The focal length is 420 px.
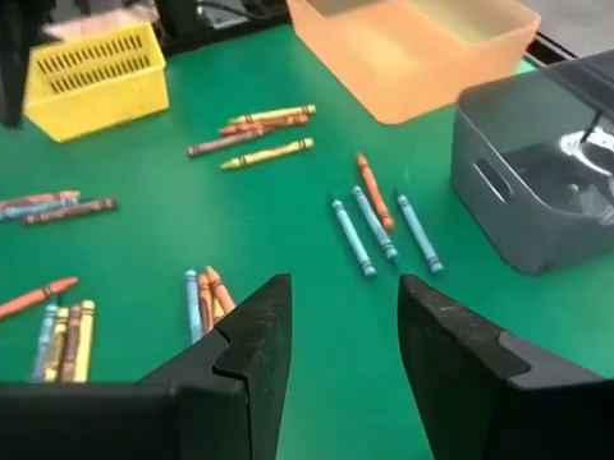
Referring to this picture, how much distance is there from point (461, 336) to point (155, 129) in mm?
449

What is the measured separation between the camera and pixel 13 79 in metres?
0.198

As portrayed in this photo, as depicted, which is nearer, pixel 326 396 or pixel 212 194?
pixel 326 396

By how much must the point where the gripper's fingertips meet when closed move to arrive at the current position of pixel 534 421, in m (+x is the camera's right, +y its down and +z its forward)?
(0.017, 0.008, -0.055)

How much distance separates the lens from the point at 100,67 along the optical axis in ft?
1.654

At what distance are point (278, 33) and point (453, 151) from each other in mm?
338

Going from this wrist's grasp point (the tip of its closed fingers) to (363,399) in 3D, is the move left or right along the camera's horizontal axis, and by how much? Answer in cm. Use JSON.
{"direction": "right", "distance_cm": 2.4}

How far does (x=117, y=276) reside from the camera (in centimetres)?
34.4

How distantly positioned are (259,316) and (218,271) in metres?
0.267

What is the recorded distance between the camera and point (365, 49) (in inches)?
20.35

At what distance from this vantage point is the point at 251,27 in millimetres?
562

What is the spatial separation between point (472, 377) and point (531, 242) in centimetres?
25.1

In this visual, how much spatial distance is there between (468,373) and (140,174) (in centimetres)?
40.4

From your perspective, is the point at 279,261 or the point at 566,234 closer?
the point at 566,234

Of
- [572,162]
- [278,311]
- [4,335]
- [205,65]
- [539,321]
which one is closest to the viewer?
[278,311]

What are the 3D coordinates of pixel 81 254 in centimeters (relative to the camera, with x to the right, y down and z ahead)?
(-19.4, 2.1, 36.1)

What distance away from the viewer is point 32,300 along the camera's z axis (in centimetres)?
33.1

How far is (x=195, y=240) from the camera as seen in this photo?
14.13 inches

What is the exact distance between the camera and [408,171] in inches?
15.21

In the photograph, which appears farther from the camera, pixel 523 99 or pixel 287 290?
pixel 523 99

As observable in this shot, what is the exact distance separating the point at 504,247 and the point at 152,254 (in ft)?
0.927

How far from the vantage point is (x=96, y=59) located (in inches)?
19.61

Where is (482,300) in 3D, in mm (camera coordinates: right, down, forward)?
(129, 52, 302)

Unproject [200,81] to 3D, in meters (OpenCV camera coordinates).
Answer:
(-0.130, -0.182, 0.508)

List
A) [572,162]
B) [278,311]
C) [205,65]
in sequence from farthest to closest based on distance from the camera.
[205,65], [572,162], [278,311]

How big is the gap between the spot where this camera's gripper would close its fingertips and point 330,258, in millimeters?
227

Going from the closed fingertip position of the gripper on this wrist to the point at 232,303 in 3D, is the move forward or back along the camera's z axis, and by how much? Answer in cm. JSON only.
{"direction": "forward", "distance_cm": 20.3}
